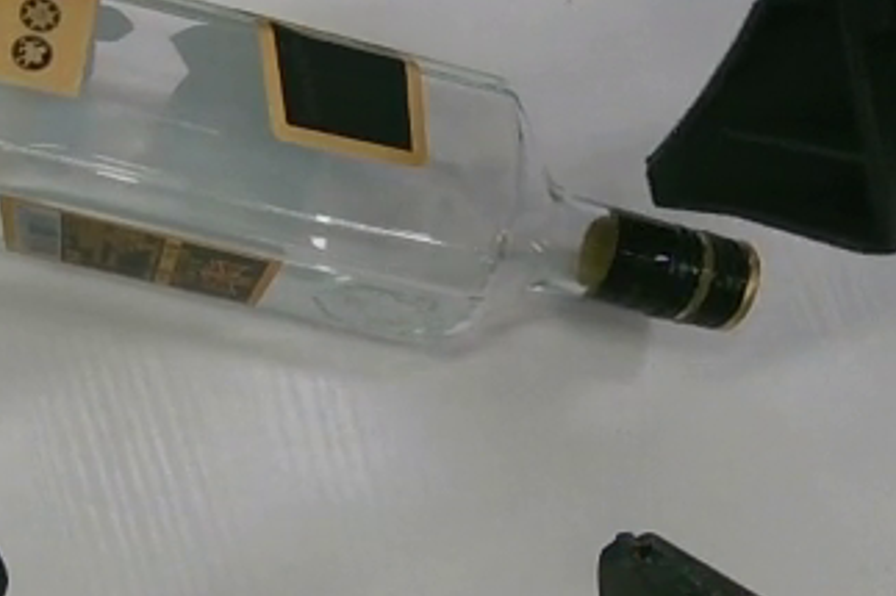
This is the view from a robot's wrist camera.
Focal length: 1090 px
Sliding the camera sideways to centre the dark cap at [683, 275], which way should it move, right or left? Answer: Right.
Which image half, left or right, should the arm drop a lid in so it is on the other side from the dark cap at [683, 275]? Answer: Left.
